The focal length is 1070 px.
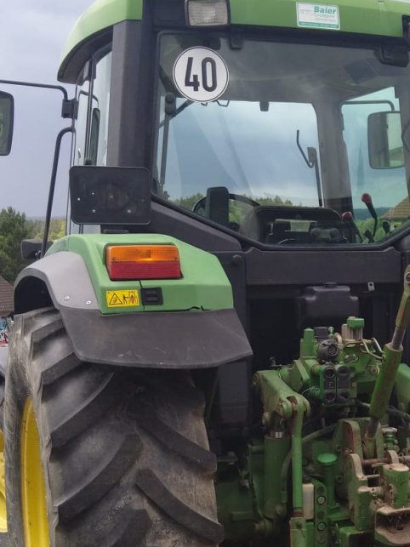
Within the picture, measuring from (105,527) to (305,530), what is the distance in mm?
722

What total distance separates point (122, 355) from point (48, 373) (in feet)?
1.02

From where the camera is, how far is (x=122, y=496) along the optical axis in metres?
3.19

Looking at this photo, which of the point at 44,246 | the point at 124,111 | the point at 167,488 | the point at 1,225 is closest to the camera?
the point at 167,488

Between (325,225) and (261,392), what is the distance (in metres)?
0.78

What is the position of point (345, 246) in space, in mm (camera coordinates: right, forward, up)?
(543, 4129, 105)

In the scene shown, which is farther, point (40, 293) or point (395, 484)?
point (40, 293)

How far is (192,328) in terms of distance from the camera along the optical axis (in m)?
3.33

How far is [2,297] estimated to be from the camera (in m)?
44.0

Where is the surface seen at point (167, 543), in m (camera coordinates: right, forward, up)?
(-0.12, 3.20, -0.82)

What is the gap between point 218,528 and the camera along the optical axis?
10.6 feet

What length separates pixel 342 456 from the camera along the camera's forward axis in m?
3.67

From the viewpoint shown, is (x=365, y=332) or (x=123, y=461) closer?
(x=123, y=461)

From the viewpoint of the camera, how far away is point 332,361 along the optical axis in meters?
3.72

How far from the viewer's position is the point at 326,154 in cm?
429

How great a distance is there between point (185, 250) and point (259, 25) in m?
0.99

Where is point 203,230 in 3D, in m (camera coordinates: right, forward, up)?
(0.00, 4.01, 0.16)

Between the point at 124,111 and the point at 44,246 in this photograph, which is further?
the point at 44,246

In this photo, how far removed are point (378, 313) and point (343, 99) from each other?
0.87 metres

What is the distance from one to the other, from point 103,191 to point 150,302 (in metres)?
0.64

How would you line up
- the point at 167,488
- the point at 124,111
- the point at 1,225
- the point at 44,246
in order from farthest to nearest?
the point at 1,225
the point at 44,246
the point at 124,111
the point at 167,488

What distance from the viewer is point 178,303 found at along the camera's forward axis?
133 inches

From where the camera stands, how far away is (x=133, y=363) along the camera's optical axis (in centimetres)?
317
